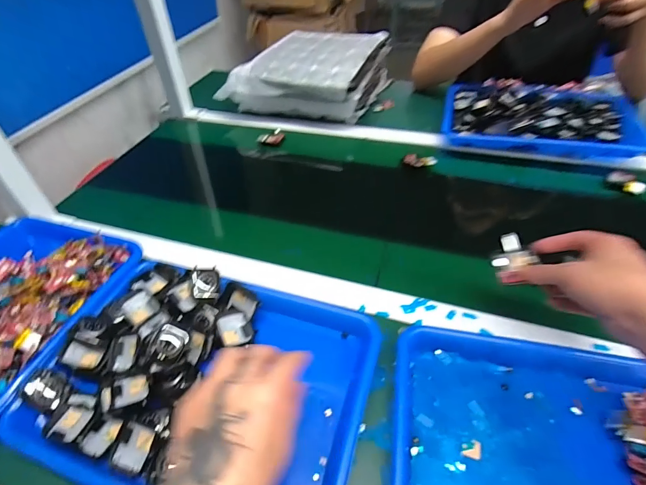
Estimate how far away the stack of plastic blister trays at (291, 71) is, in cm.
85.9
